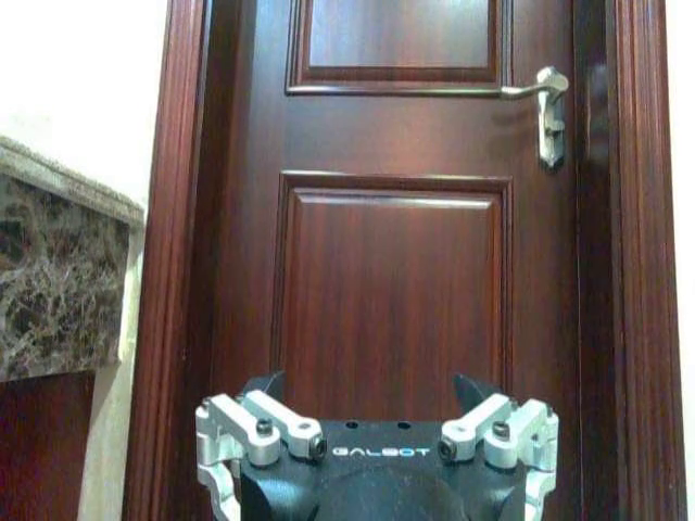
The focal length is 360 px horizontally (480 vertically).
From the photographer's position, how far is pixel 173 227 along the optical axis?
1.842ft

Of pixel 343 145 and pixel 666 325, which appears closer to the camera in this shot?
pixel 666 325

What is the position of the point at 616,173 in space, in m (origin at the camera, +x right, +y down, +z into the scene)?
(0.399, -0.103, 0.529)

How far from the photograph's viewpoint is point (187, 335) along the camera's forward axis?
0.561 metres

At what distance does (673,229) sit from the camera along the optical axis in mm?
498

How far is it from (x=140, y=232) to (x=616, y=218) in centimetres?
73.7

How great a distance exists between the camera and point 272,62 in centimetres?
69.2

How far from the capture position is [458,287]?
626 millimetres

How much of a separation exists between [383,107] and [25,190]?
1.744ft

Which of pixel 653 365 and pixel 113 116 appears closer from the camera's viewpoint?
pixel 653 365

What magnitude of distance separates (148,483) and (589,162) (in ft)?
2.631

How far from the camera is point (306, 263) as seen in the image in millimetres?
651

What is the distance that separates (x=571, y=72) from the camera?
641 mm

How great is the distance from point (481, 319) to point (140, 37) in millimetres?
715

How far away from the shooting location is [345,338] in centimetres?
63.5

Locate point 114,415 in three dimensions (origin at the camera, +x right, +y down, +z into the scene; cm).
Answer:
(-37.3, 17.8, 54.8)

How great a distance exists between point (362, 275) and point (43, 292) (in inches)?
17.65

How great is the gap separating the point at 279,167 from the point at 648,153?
1.954ft

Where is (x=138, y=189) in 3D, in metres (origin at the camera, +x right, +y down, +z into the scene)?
(-0.349, -0.091, 0.571)

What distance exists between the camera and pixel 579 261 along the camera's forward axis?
605 mm

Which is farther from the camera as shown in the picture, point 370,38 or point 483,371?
point 370,38
